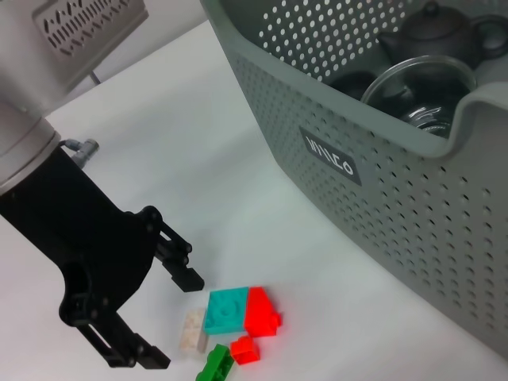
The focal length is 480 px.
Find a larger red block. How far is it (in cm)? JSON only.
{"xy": [263, 321], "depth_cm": 32.2}
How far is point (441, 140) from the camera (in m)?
0.18
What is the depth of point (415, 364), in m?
0.28
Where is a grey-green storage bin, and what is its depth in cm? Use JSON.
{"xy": [417, 196], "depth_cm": 22.0}
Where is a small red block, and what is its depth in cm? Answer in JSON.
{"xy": [244, 349], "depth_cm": 31.3}
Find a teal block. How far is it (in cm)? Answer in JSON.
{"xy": [226, 309], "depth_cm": 34.4}
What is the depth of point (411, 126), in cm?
19.0
